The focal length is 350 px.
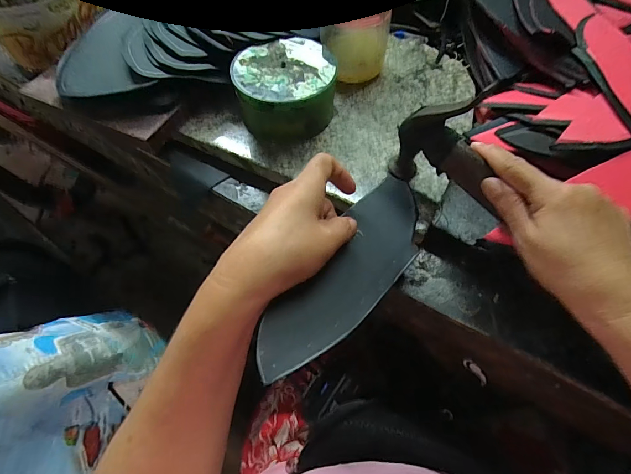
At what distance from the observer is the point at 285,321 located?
228 millimetres

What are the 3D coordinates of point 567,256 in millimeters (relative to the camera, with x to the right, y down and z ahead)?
(161, 12, 224)

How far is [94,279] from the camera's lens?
3.582 ft

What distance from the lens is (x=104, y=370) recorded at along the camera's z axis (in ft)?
1.30

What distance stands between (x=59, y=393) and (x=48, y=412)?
0.060ft

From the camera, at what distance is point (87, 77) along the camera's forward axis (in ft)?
1.19

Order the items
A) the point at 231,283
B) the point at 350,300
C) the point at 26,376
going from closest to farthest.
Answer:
the point at 231,283 < the point at 350,300 < the point at 26,376

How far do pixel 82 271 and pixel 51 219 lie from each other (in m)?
0.28

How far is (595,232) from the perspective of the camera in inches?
8.90

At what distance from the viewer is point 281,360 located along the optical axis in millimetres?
210

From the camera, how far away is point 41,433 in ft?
1.13

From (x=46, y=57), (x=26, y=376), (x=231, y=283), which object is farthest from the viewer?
(x=46, y=57)

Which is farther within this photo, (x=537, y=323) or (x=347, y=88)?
(x=347, y=88)

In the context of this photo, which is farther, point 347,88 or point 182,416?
point 347,88

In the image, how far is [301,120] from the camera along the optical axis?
347mm

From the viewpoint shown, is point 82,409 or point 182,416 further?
point 82,409

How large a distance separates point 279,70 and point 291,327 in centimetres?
25.2

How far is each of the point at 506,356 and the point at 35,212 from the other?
1.40 m

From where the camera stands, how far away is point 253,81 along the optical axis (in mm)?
338

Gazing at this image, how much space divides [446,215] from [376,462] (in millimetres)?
240

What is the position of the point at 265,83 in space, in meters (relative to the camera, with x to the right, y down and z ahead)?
(-0.047, -0.146, 0.337)

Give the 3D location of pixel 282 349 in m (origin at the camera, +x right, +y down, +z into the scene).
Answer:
(-0.019, 0.068, 0.215)
